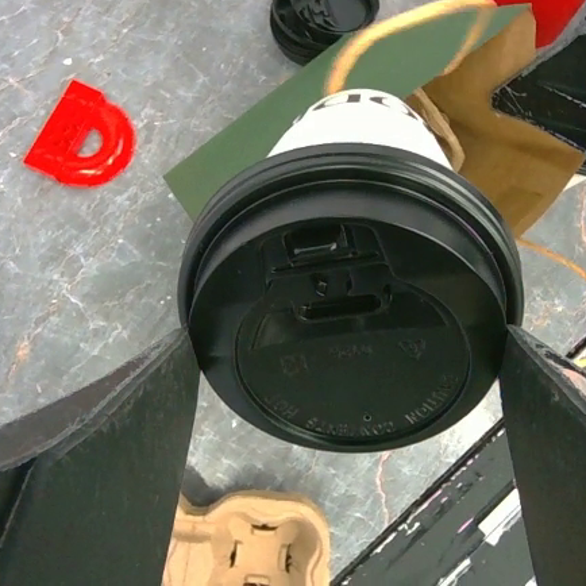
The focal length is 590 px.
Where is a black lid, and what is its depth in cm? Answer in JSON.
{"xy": [353, 269], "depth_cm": 12.7}
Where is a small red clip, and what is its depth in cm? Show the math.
Location: (87, 114)
Endpoints: (63, 183), (110, 104)
Span in the image = sqrt((110 - 63)**2 + (183 - 104)**2) = 92 px
True span ~ 9.0 cm
Depth = focal length * true span / span in the image = 590 * 9.0 / 92 = 57.7 cm
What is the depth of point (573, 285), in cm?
60.4
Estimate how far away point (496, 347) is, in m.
0.139
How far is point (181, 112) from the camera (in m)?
0.593
